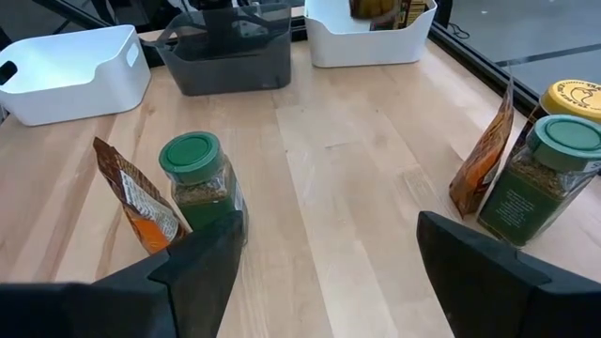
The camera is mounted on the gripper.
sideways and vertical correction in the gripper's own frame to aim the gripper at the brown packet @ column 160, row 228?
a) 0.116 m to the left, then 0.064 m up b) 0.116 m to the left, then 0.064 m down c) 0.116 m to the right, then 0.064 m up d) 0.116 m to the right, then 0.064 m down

b

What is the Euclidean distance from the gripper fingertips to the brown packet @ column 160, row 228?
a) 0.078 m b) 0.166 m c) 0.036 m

b

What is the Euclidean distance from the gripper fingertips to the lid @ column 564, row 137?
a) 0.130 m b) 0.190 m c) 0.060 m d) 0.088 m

b

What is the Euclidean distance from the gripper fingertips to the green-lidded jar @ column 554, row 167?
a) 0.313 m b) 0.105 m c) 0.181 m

c

